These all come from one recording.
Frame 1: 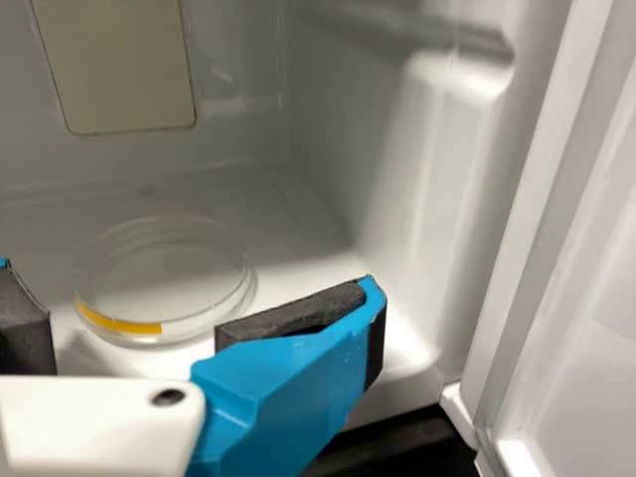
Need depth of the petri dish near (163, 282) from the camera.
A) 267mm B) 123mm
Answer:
A
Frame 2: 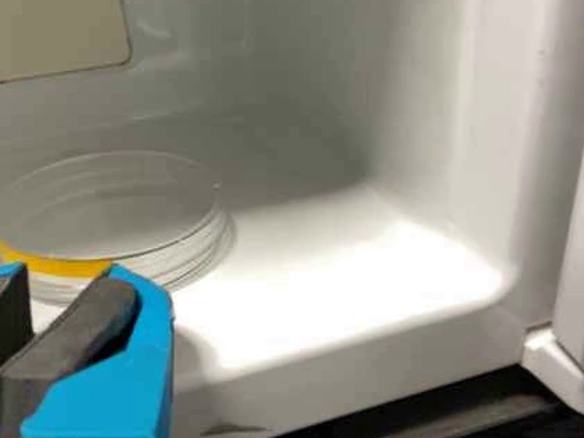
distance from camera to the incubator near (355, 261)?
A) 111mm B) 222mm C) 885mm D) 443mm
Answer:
B
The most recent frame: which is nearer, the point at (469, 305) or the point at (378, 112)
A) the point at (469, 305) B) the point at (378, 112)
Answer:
A
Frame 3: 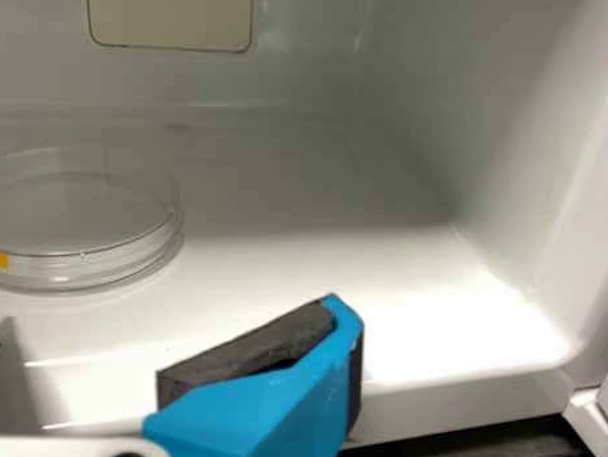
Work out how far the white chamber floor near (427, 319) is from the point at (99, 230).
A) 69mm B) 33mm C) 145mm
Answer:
C
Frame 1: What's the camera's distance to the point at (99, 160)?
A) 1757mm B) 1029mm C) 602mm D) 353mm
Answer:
D
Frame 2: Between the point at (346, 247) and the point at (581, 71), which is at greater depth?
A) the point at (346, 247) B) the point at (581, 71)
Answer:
A
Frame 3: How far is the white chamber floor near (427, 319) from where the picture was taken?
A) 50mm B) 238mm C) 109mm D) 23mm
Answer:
B
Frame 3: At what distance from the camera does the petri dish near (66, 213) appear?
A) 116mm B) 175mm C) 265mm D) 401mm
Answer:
C
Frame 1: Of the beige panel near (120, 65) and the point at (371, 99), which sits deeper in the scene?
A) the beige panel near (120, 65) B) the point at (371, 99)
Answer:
A
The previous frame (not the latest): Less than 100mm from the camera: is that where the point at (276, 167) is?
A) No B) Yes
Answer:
A
